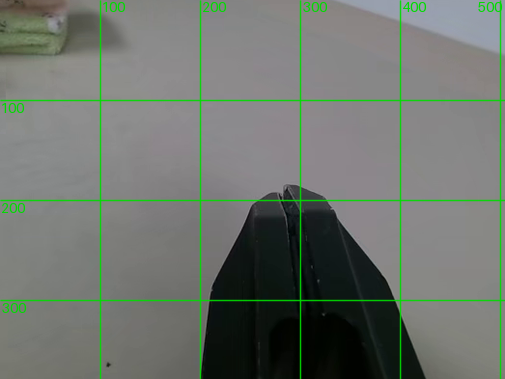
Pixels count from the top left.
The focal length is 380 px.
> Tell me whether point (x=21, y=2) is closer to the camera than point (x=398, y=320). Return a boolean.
false
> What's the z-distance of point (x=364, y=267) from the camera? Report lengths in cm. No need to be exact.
about 7 cm
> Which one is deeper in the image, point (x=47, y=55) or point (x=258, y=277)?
point (x=47, y=55)
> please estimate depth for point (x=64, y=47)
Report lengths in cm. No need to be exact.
about 41 cm
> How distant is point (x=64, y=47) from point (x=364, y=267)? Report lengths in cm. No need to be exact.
about 45 cm
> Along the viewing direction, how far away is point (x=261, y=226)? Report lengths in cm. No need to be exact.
about 7 cm
